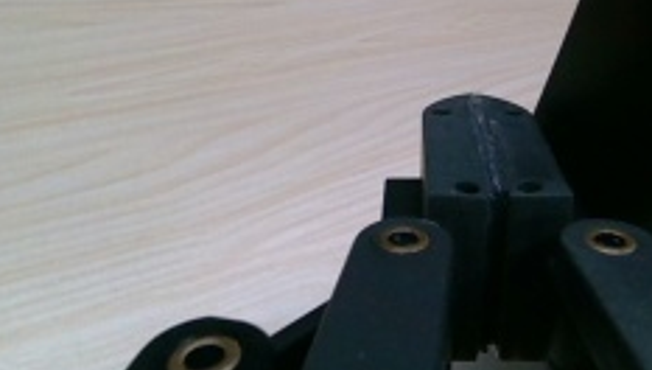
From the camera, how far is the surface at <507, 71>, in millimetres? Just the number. 412
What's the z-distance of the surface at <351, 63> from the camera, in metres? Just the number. 0.398
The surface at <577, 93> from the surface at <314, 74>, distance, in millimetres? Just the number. 291
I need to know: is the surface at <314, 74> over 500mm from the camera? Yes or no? No.
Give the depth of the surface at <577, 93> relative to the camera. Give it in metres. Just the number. 0.105
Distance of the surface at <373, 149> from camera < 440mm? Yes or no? Yes.
